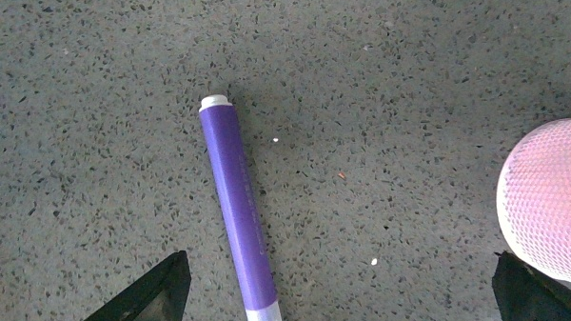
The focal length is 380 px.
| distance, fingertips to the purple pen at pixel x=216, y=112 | 9.7 centimeters |
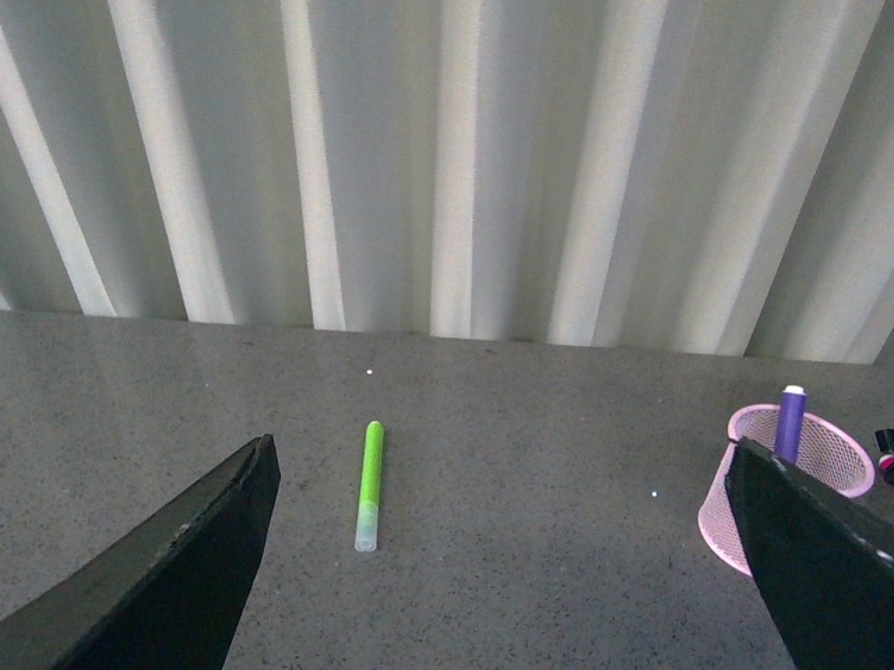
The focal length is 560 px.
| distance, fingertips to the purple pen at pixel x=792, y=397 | 38.9 centimeters |
